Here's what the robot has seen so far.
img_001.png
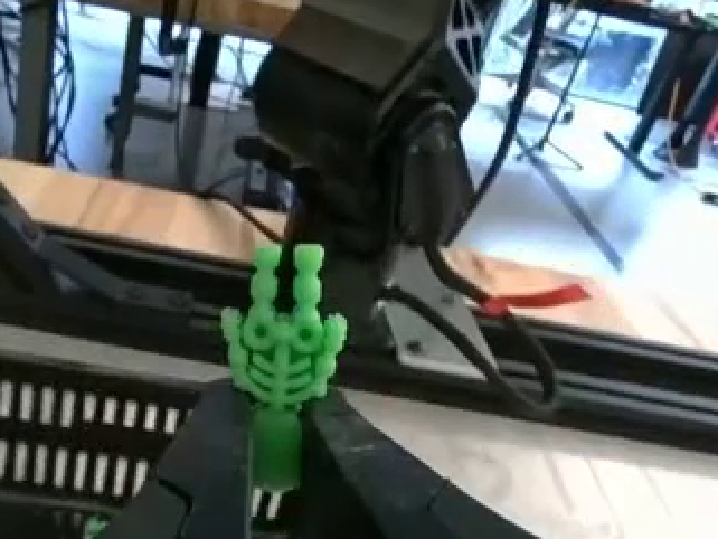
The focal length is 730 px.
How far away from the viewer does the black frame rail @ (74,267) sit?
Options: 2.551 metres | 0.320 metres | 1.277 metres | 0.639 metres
0.320 metres

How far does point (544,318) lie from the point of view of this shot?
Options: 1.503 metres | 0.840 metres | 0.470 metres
0.470 metres

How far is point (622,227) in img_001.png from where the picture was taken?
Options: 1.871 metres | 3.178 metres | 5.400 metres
3.178 metres

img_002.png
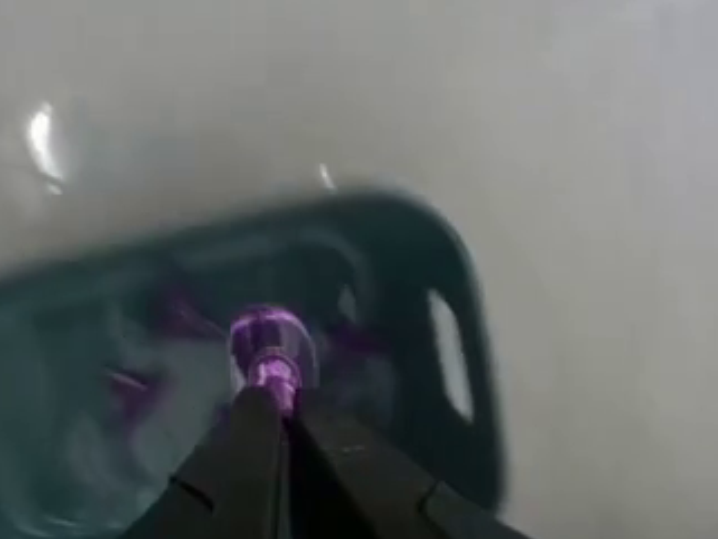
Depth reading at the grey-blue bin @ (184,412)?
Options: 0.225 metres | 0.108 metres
0.225 metres

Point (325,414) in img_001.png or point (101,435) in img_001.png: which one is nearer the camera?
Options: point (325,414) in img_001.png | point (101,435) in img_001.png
point (325,414) in img_001.png

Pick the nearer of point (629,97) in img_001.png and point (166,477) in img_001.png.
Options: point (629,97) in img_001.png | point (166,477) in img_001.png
point (166,477) in img_001.png

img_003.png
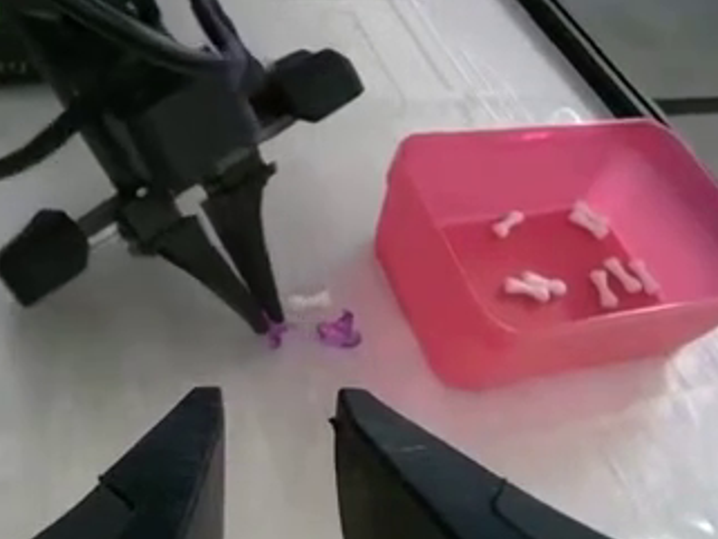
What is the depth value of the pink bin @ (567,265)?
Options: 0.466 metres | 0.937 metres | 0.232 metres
0.466 metres

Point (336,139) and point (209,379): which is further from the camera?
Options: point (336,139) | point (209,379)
point (336,139)

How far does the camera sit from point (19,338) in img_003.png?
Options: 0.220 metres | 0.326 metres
0.326 metres

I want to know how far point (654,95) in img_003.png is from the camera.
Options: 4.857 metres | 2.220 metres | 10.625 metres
2.220 metres

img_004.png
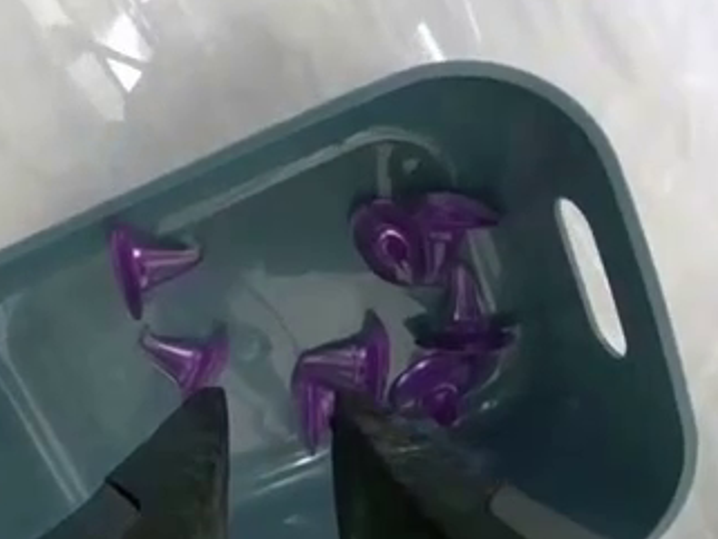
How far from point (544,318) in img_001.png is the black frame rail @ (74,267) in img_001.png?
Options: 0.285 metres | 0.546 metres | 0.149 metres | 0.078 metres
0.285 metres

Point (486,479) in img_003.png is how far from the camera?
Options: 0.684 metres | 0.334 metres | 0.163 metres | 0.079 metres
0.079 metres

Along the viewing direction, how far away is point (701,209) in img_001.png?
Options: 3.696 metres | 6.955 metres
3.696 metres

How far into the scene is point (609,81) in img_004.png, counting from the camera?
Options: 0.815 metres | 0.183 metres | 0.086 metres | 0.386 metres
0.183 metres

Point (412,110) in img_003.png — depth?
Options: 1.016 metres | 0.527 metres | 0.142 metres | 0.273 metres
0.527 metres

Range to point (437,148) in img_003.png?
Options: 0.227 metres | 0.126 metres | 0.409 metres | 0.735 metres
0.409 metres

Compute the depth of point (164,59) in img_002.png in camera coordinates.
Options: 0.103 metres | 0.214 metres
0.214 metres

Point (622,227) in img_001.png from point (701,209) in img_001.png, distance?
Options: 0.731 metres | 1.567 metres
0.731 metres

